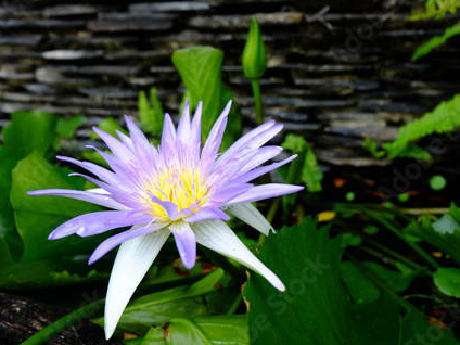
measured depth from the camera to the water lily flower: 23.1 cm.
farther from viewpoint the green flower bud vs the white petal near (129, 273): The green flower bud.
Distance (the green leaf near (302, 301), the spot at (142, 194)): 8.8 cm.
